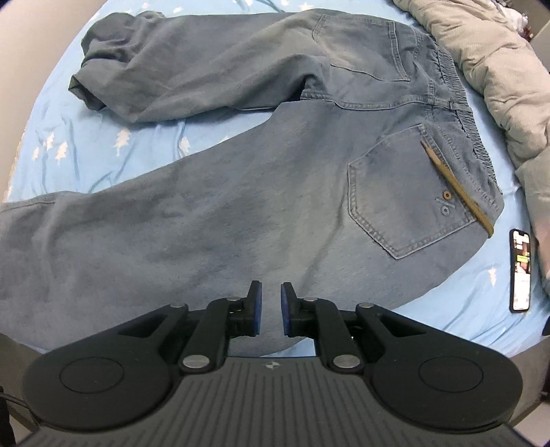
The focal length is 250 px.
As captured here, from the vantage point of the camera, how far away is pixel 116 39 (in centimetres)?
25.1

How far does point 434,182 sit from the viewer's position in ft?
0.92

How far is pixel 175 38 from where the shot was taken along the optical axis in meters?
0.31

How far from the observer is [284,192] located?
271mm

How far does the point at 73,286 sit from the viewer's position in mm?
246

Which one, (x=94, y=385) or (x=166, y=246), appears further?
(x=166, y=246)

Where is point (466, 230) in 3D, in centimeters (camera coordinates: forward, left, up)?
(26.2, -24.9, -0.6)

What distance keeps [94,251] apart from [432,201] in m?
0.43

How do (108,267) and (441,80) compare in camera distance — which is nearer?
(108,267)

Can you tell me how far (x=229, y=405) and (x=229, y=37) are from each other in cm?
47.4

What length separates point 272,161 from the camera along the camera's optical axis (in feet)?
0.88

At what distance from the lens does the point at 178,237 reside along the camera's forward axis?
0.858 feet

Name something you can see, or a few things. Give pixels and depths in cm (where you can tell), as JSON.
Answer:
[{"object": "bed", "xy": [103, 148], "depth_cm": 29.8}, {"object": "jeans", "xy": [261, 179], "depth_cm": 26.6}, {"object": "quilt", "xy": [498, 76]}]

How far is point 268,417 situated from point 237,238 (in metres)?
0.23

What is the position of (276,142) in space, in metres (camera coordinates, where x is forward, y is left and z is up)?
(0.269, -0.002, 0.092)

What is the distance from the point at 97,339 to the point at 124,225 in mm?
246

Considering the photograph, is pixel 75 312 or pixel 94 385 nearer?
pixel 94 385

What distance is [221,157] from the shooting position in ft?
0.97
